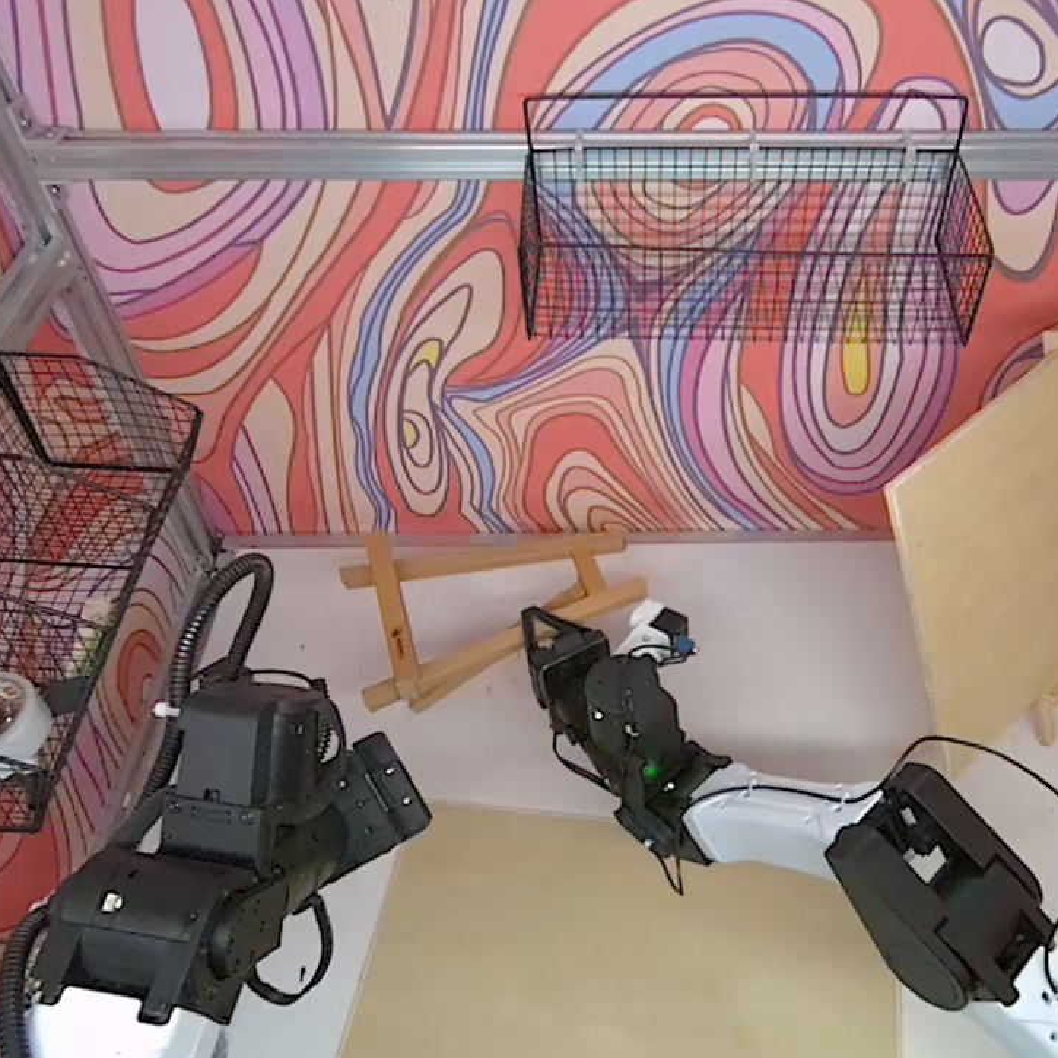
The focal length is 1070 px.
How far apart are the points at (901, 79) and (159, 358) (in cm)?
74.6
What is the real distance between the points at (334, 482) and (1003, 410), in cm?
73.5
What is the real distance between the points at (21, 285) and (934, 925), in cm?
88.1
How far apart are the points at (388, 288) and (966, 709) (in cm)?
66.8
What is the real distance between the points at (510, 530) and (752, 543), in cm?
28.6
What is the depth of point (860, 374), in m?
1.111
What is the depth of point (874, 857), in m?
0.641
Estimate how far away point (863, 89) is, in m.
0.899
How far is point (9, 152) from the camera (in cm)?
88.1
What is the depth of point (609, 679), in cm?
81.5
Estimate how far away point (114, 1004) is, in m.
0.438
